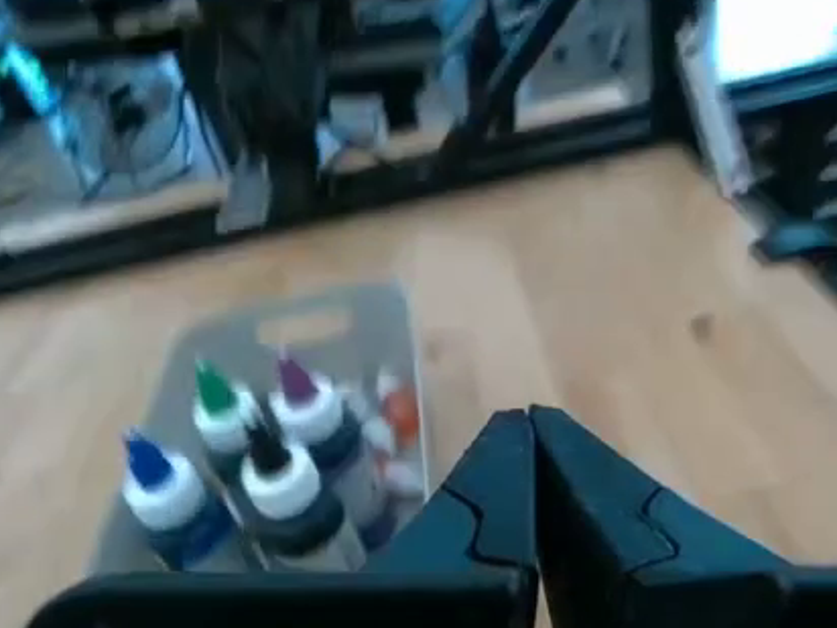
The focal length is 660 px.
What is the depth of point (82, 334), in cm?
55.4
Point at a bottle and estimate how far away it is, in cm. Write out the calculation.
Pixel: (299, 527)
Edge pixels: (253, 533), (322, 487)
Size in pixels = √((322 − 253)² + (533 − 487)²) = 83 px
Actual size ≈ 3.1 cm
Distance from the camera = focal length × actual size / size in pixels = 660 × 3.1 / 83 = 24.7 cm
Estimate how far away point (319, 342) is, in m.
0.437
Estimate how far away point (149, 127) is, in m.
3.064
